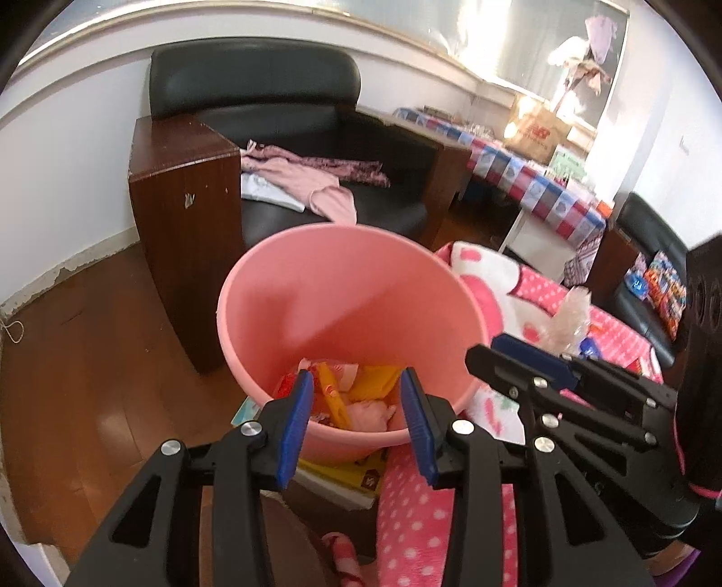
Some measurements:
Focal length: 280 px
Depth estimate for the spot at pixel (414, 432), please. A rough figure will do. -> 9 centimetres
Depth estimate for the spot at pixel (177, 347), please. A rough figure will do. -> 67 centimetres
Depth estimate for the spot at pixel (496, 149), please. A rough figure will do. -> 109 centimetres
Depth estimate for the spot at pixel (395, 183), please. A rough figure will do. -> 80 centimetres
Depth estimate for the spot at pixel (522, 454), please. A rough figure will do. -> 7 centimetres
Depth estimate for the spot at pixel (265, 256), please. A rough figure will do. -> 25 centimetres
